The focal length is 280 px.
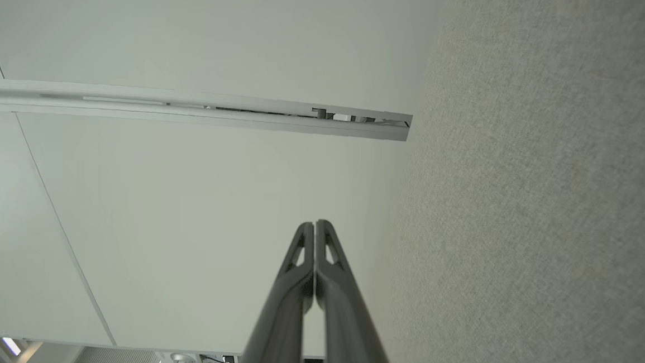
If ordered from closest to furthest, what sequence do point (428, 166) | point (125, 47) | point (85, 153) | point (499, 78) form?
point (499, 78)
point (428, 166)
point (125, 47)
point (85, 153)

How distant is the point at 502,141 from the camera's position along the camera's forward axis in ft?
0.652

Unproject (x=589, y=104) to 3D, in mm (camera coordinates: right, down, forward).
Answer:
(135, -39, 142)

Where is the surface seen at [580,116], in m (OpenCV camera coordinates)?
(0.134, -0.034, 0.146)

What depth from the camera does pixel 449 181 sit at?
26.0 centimetres

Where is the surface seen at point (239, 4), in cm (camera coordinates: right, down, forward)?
(-16.2, -34.5, 55.5)

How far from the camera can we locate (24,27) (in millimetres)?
533

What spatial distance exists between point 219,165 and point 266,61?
263 mm

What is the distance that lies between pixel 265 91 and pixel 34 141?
572 mm

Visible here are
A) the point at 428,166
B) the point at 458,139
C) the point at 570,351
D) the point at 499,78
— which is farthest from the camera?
the point at 428,166

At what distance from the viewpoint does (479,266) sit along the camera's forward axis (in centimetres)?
19.9

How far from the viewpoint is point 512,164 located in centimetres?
18.6

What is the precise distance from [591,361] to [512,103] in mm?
156

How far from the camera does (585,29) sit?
0.490ft

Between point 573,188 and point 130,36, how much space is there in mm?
730

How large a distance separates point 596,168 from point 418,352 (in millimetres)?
224

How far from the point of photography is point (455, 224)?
23.8cm

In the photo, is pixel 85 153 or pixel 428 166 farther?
pixel 85 153

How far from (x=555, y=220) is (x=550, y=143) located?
1.75 inches

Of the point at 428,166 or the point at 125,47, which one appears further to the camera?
the point at 125,47

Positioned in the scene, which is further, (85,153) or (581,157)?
(85,153)

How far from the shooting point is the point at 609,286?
118mm

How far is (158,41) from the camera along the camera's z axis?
22.40 inches
